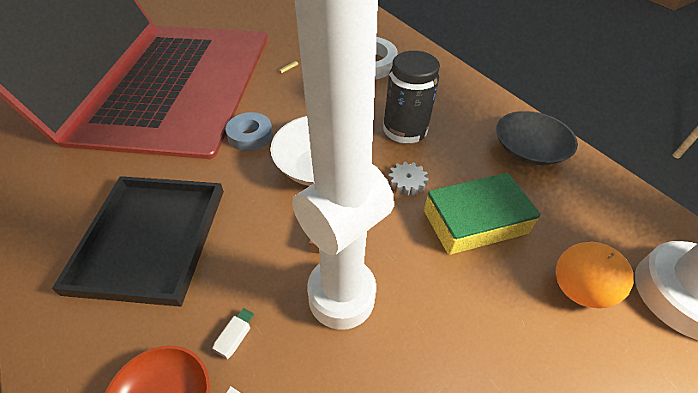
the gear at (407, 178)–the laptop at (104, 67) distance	553 mm
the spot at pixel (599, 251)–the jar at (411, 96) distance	285 mm
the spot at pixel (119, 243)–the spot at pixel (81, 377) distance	156 mm
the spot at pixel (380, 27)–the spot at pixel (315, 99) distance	688 mm
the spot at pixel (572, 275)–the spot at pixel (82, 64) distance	756 mm
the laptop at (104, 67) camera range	680 mm
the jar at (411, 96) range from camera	541 mm
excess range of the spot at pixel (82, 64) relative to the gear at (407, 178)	97 mm
